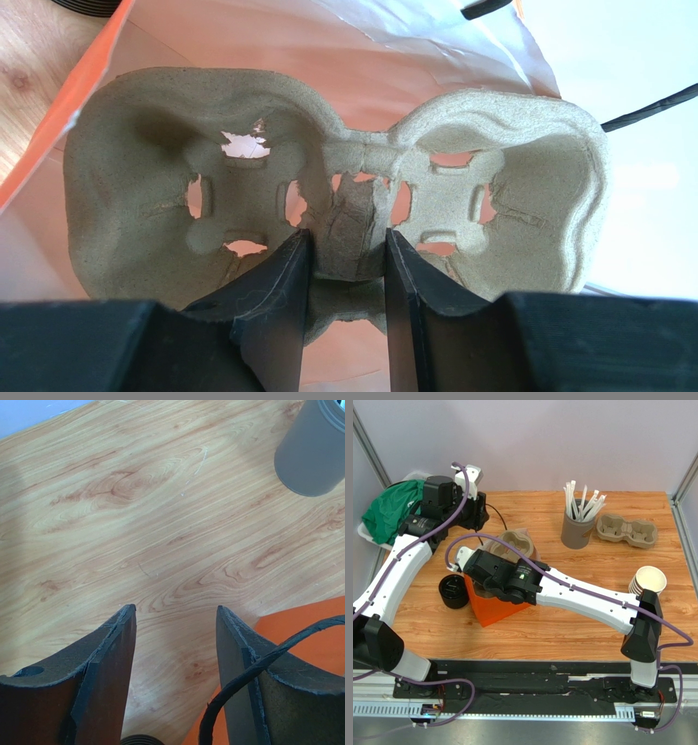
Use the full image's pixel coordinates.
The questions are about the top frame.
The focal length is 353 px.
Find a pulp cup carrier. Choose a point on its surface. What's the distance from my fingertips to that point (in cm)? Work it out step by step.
Where the fingertips would meet: at (343, 235), depth ≈ 14.9 cm
Pulp cup carrier: at (164, 163), depth ≈ 14.2 cm
Ahead = object depth - fingertip depth = 14.2 - 14.9 = -0.7 cm
Right of the fingertips ≈ -7.2 cm
Down from the fingertips ≈ -3.0 cm
Distance = √(ahead² + right² + down²) = √((-0.7)² + (-7.2)² + (-3.0)²) = 7.8 cm
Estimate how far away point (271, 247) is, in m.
0.162
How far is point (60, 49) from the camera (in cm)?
24.9
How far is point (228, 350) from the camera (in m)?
0.053
